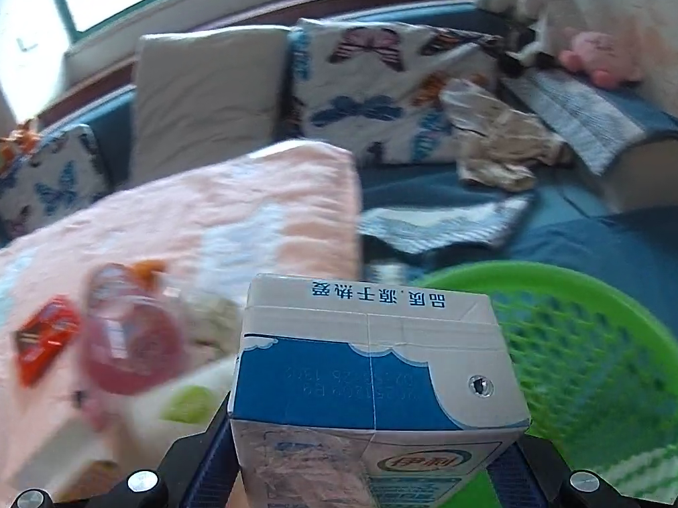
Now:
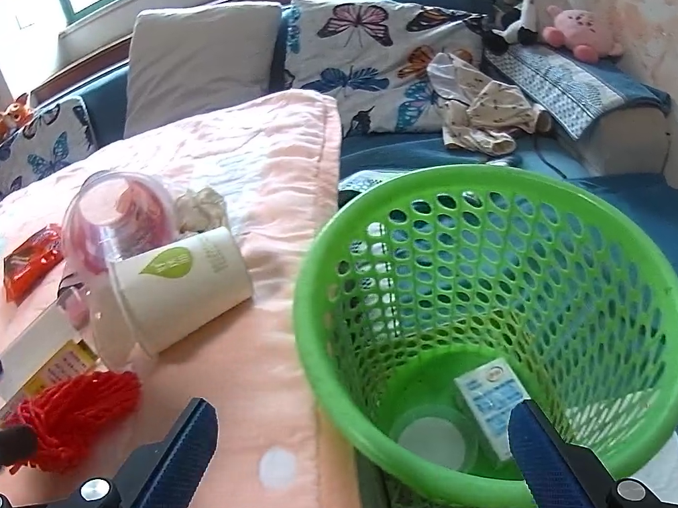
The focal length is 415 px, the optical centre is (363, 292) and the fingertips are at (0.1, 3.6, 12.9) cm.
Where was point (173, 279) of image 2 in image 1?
[191, 424]
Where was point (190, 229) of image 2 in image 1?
[205, 343]
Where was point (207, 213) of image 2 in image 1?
[222, 325]
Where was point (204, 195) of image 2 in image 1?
[219, 304]
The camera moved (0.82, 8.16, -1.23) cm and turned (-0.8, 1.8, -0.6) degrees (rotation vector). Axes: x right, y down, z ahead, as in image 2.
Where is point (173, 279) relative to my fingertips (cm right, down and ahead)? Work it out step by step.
Same point in image 1: (191, 424)
Lens distortion: too large to triangulate
Estimated depth: about 23.0 cm
Right of the camera: about -11.4 cm
Down from the camera: about -0.8 cm
From the fingertips = (right, down, depth) - fingertips = (-11.4, -0.8, 23.0) - (0.1, 3.6, 12.9) = (-11.5, -4.4, 10.1) cm
Would closing now pinch that exact spot? no
